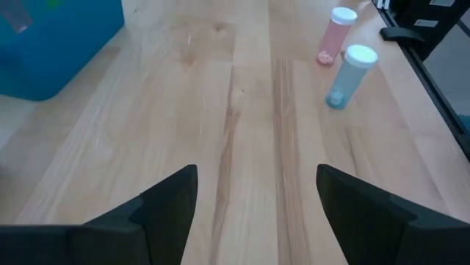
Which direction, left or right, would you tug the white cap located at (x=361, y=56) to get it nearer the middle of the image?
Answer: left
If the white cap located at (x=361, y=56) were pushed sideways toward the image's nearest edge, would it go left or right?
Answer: right
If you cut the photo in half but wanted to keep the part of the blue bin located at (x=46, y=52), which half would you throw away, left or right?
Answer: right
